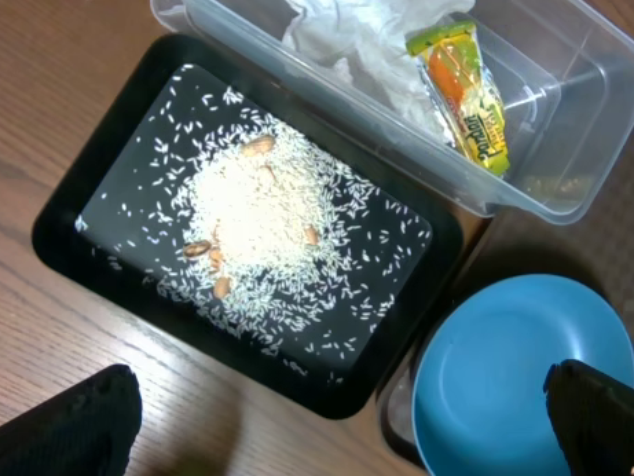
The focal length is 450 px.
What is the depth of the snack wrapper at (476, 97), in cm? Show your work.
Real span: about 4.8 cm
Endpoints: (440, 111), (497, 90)
Apparent span = sqrt((497 - 440)^2 + (111 - 90)^2) = 61 px
Distance from the camera = focal length * real span / apparent span = 450 * 4.8 / 61 = 35.4 cm
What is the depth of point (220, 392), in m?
0.366
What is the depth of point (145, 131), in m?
0.337
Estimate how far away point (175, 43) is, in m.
0.332
